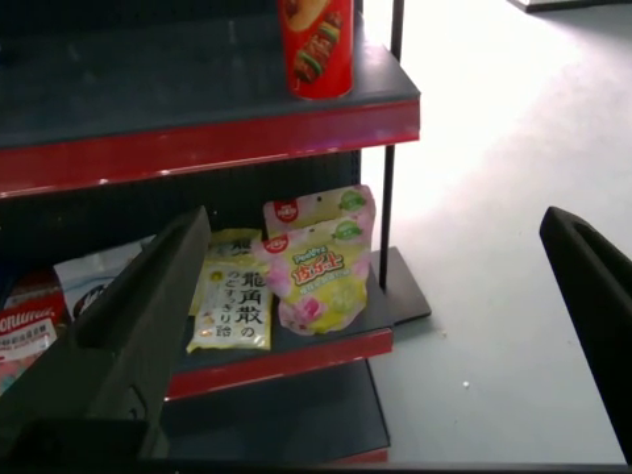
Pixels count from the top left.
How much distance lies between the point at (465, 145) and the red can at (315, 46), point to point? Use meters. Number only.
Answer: 1.687
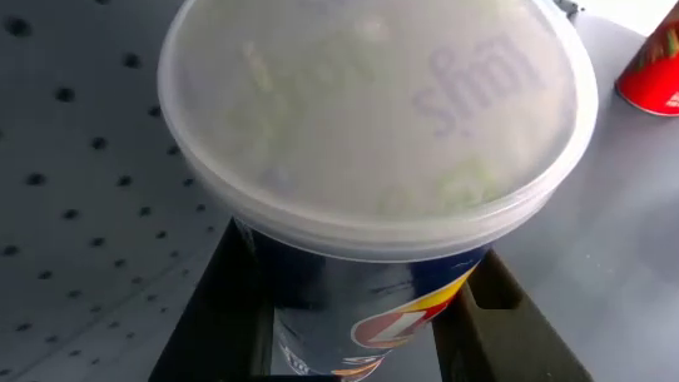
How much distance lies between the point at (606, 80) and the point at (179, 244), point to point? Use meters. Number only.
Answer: 0.425
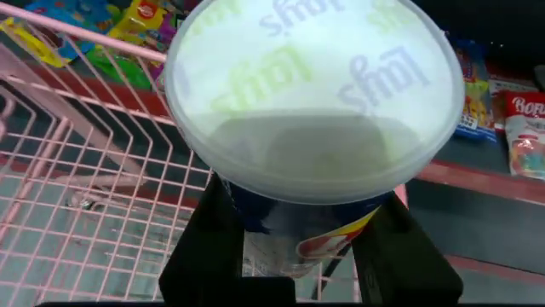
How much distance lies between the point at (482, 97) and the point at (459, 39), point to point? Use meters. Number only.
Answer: 0.146
